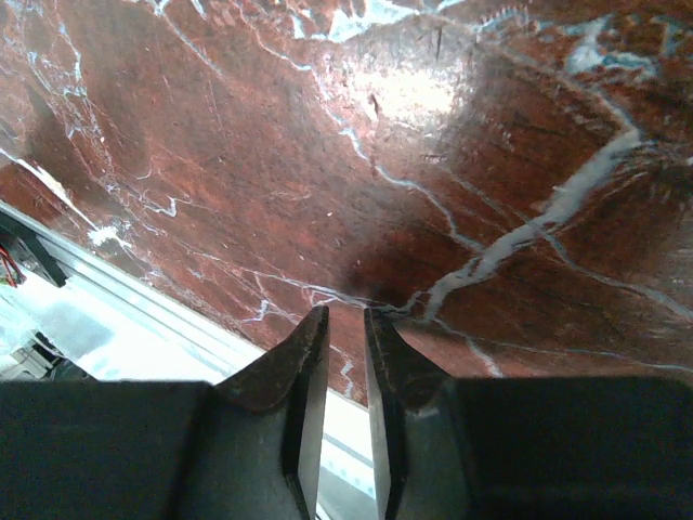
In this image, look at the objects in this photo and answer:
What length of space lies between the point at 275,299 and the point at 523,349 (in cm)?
10.3

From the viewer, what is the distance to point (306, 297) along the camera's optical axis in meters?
0.167

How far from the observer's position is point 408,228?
0.371 ft

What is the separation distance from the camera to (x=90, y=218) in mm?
242

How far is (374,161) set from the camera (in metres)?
0.105

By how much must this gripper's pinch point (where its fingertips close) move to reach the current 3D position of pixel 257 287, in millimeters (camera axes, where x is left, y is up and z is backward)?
(34, 7, -37)

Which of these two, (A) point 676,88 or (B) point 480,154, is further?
(B) point 480,154

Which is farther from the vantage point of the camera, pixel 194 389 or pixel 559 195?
pixel 559 195

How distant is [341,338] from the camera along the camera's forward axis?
17.5 cm

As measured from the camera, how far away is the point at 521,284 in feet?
0.344

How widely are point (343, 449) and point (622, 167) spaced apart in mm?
238

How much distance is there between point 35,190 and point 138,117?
17.0 centimetres

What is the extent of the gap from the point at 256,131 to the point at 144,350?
13.07 inches

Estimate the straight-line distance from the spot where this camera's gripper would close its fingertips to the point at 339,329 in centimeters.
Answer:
2.3

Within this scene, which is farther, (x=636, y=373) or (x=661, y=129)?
(x=636, y=373)

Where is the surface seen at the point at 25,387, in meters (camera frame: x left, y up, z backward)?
(0.026, -0.010, -0.034)

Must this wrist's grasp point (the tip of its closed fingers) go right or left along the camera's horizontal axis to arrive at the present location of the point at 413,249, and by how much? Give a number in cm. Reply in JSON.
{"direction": "right", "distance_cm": 2.3}

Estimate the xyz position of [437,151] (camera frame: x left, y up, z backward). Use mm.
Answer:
(-19, 25, -93)

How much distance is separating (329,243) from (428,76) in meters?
0.065

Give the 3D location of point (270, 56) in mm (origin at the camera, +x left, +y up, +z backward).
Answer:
(19, 49, -100)

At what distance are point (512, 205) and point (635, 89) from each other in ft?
0.101

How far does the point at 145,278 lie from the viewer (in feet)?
0.860

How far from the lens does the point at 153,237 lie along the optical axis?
21.1 centimetres

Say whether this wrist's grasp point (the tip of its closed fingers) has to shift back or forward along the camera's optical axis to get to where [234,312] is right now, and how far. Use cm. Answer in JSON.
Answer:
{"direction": "forward", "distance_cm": 7.1}

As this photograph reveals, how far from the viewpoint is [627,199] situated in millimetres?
78

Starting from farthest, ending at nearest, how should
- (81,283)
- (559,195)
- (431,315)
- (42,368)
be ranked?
(42,368)
(81,283)
(431,315)
(559,195)

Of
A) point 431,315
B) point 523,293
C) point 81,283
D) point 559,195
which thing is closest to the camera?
point 559,195
